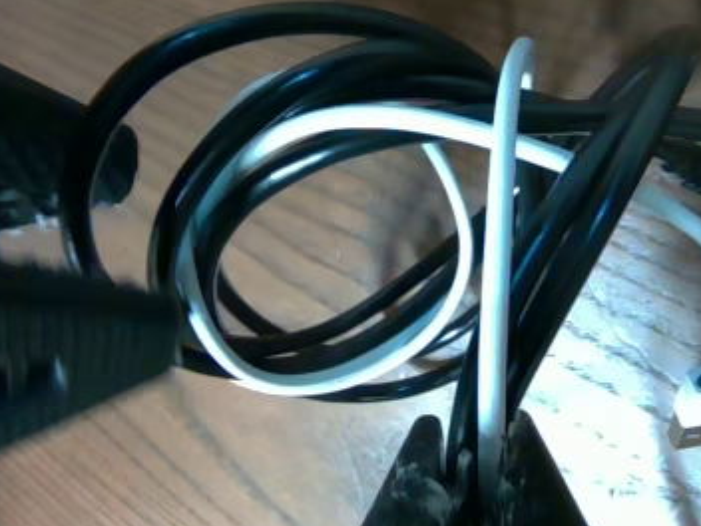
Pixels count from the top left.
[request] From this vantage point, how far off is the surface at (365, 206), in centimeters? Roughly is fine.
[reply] I'd estimate 17 cm.
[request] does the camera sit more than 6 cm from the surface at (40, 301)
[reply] Yes.
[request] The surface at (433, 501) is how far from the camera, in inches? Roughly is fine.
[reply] I'd estimate 3 in.
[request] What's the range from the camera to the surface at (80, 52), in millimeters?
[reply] Somewhere near 235 mm.
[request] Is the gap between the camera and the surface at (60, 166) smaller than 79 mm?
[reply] No.
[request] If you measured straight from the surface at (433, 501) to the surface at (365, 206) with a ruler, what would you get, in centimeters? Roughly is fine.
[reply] Somewhere around 11 cm.
